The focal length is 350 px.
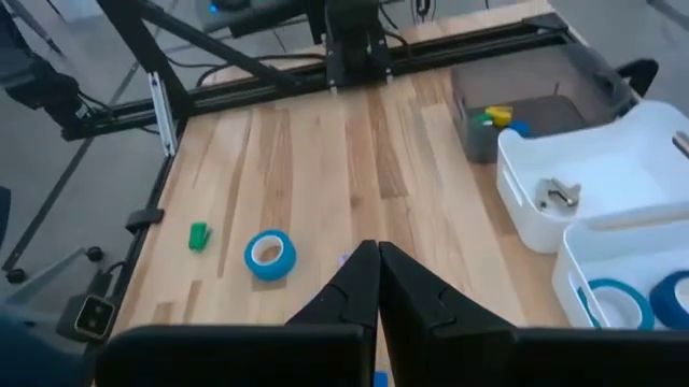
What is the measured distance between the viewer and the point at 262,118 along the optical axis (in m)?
0.661

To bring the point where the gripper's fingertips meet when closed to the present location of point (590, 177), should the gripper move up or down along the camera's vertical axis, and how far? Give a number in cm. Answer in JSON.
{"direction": "up", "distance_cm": 3.9}

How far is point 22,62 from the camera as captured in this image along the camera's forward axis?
662 millimetres

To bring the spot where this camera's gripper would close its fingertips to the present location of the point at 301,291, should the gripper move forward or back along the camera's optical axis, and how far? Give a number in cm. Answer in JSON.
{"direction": "forward", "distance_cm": 31.8}

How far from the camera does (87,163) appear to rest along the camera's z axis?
2148 millimetres

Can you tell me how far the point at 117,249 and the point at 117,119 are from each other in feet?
3.864

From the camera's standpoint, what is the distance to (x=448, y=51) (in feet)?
2.225

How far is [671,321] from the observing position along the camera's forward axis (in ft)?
1.049

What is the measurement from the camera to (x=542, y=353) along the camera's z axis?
35 mm

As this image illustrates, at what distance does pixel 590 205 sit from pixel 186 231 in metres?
0.544

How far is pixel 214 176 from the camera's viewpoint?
1.925 feet

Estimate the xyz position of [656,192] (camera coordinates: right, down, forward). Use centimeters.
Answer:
(36.7, -0.2, 41.1)

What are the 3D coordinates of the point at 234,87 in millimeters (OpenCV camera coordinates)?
(-230, -220, 720)

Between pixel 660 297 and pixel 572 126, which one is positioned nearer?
pixel 660 297

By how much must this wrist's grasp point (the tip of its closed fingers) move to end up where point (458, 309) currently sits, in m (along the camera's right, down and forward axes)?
(0.010, 0.002, -0.046)

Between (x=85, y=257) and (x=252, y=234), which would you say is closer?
(x=252, y=234)

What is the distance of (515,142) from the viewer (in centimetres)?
42.6

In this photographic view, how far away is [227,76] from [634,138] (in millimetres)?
722

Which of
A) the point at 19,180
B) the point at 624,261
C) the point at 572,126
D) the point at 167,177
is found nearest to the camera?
the point at 624,261

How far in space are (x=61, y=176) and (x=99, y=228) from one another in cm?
66.1

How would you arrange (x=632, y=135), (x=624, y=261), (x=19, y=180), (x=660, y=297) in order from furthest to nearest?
(x=19, y=180)
(x=632, y=135)
(x=624, y=261)
(x=660, y=297)

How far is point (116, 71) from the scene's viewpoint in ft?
8.861

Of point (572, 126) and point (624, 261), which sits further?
point (572, 126)

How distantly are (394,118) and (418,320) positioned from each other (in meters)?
0.553

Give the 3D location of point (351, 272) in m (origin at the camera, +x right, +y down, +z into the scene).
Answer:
(0.001, 0.018, 0.080)

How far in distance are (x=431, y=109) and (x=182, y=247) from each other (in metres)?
0.446

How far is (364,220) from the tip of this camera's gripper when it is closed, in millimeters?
366
